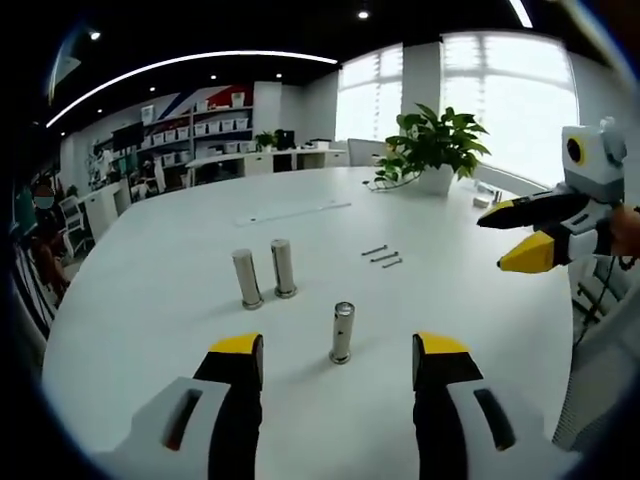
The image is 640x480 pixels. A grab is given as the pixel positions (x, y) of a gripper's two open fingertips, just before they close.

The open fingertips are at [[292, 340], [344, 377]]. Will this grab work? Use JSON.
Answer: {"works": false, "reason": "misses"}

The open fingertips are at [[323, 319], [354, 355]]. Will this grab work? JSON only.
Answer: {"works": true}

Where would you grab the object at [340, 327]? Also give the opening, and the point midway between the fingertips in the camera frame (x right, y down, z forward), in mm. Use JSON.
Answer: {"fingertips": [[318, 319], [368, 350]], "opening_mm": 49, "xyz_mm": [7, 70, 152]}

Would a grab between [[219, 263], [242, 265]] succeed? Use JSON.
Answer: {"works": false, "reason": "misses"}

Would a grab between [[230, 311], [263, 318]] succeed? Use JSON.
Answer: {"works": false, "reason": "misses"}

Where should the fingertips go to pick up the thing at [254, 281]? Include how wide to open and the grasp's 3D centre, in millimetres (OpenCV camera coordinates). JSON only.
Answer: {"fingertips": [[227, 283], [265, 274]], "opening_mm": 42, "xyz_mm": [-89, 36, 204]}

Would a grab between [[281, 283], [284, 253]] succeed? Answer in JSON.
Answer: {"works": true}

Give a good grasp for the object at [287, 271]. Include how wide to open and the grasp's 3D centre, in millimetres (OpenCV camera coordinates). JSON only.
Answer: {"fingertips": [[268, 259], [298, 274]], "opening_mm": 48, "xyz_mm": [-55, 25, 228]}

